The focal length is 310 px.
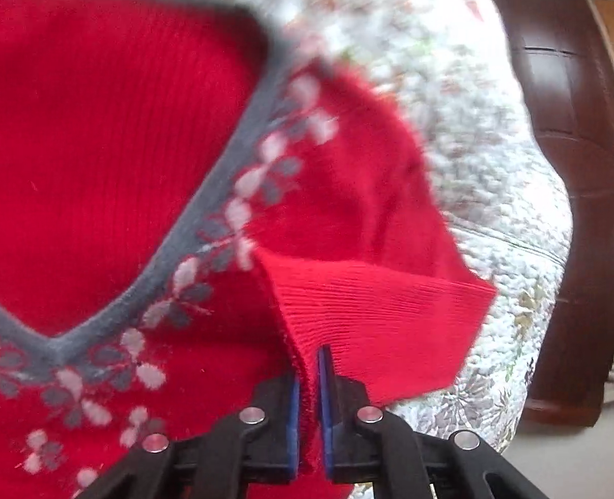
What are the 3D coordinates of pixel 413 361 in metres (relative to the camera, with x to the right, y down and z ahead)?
(0.081, 0.084, 0.216)

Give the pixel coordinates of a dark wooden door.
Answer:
(601, 212)

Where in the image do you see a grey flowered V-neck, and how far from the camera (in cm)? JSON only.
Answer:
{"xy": [207, 213], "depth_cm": 11.1}

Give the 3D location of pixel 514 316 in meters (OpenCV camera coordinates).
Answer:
(0.332, 0.100, 0.412)

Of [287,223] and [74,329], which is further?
[287,223]

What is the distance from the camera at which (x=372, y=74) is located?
0.454 ft

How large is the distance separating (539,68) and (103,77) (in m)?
1.24

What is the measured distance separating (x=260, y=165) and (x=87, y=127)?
68 millimetres

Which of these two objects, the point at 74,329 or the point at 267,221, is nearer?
the point at 74,329

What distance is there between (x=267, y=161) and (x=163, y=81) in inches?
2.03

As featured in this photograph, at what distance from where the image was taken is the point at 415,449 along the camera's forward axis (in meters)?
0.06

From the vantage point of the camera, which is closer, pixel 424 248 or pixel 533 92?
pixel 424 248

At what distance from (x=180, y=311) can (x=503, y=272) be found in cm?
40.5

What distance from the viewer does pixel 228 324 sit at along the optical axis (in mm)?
125

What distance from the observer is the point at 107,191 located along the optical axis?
0.09 m

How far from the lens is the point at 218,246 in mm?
114

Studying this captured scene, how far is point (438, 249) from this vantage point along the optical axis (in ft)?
0.78

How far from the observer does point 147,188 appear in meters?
0.10

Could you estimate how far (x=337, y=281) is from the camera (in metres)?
0.15
